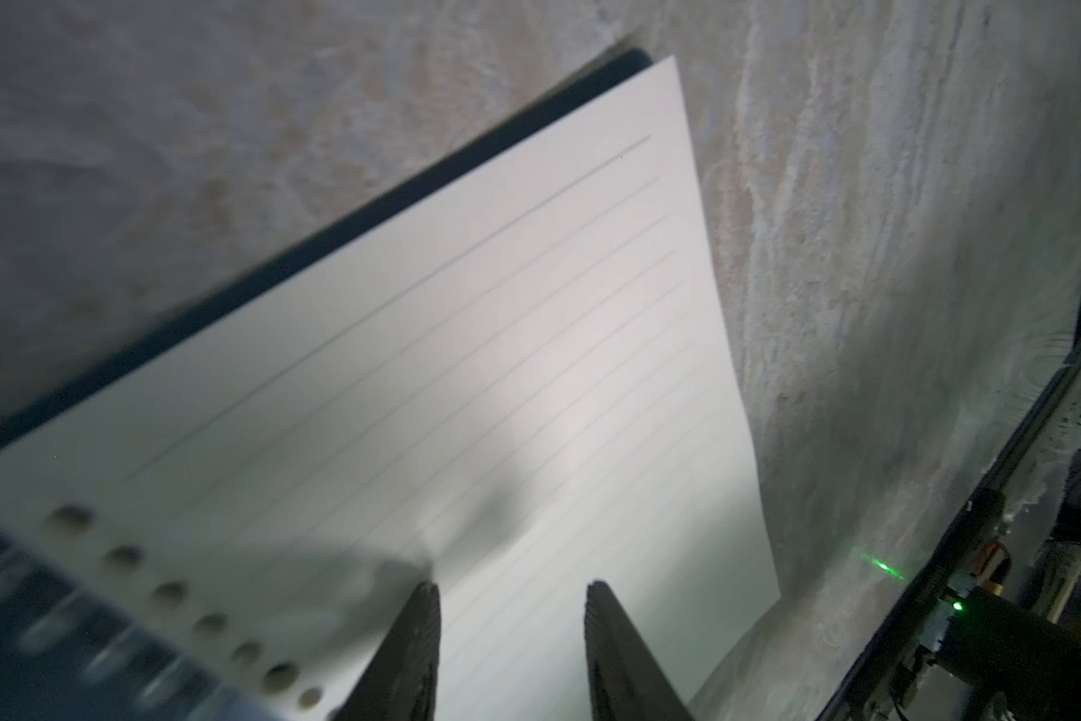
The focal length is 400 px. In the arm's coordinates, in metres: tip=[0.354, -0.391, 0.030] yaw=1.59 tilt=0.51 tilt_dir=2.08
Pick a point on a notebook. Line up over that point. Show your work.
Notebook: at (464, 411)
Where the gripper would land: (488, 557)
Error right in the image ≈ -0.006 m
Error up in the image ≈ 0.040 m
Image right, in the arm's axes = (cos(yaw), sin(yaw)) = (cos(1.59), sin(1.59)) = (-0.019, 1.000)
Image up, in the arm's axes = (-sin(yaw), cos(yaw)) = (-1.000, -0.019)
Move = error right * image right + error up * image up = -0.006 * (-0.019, 1.000) + 0.040 * (-1.000, -0.019) = (-0.040, -0.007) m
Goal = tip + move = (0.354, -0.391) + (-0.040, -0.007) = (0.314, -0.398) m
Length of the move = sqrt((-0.040)^2 + (-0.007)^2) = 0.041 m
Lined up to begin with (within 0.02 m)? 0.041 >= 0.02, so no
